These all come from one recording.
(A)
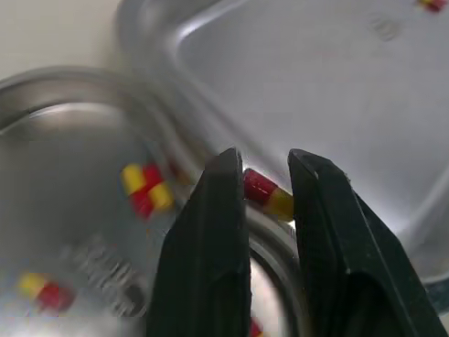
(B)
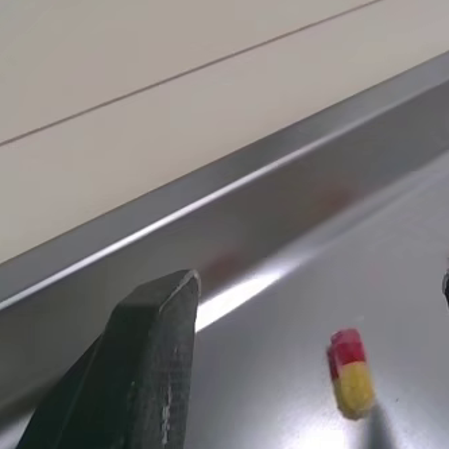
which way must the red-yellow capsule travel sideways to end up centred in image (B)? left
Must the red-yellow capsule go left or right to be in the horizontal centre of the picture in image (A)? right
